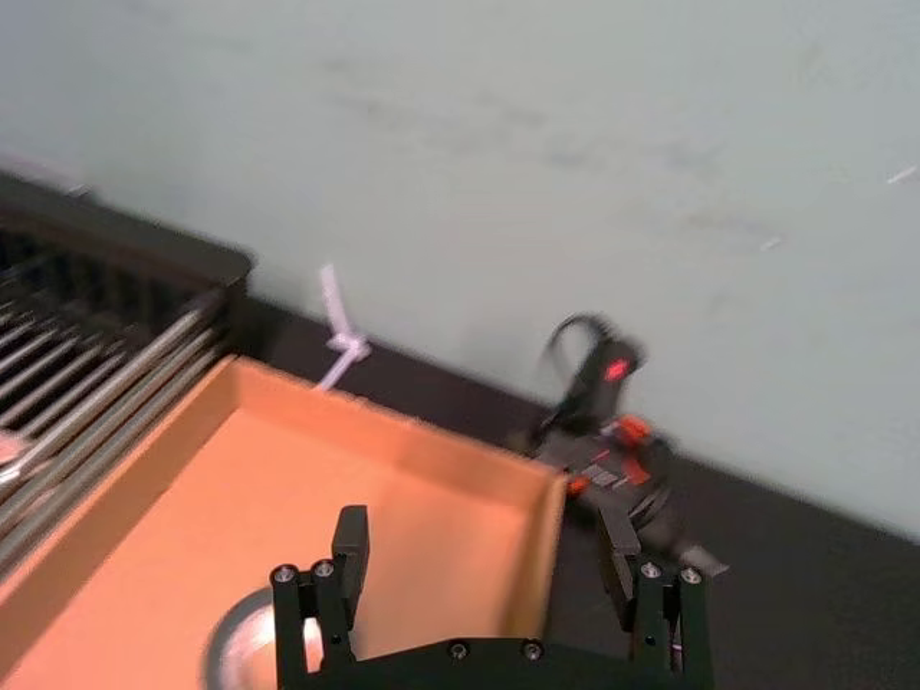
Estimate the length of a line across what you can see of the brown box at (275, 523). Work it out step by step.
True size: about 21.9 cm
Opposite edges: (61, 523), (558, 523)
Apparent size = 558 - 61 = 497 px
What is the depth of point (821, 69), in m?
0.255
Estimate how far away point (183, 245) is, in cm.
31.6
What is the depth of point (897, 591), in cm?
33.4
